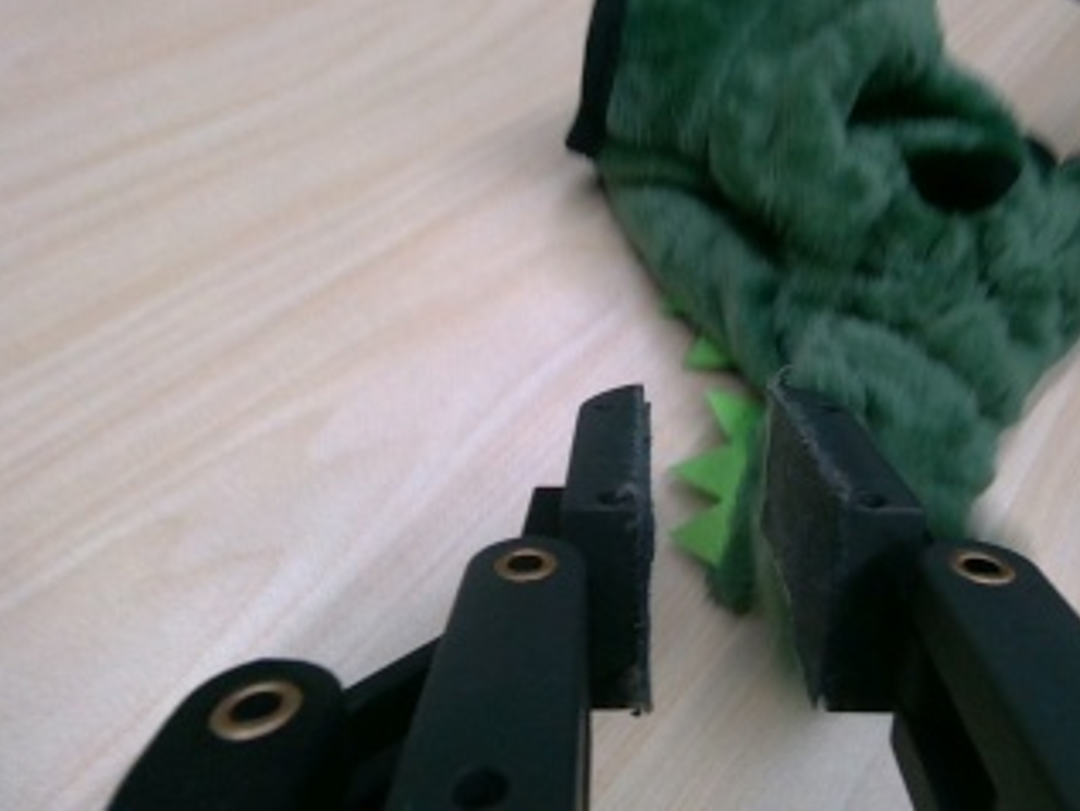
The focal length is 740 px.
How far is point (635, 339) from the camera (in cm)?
21.6
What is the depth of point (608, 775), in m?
0.155
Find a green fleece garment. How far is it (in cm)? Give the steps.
Position in the image: (870, 240)
Opposite edges: (726, 351), (958, 70)
Size in pixels = √((958 - 726)² + (351 - 70)²) = 364 px
True size ≈ 9.7 cm
Depth = focal length · true size / size in pixels = 740 · 9.7 / 364 = 19.7 cm
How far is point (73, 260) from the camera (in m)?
0.196
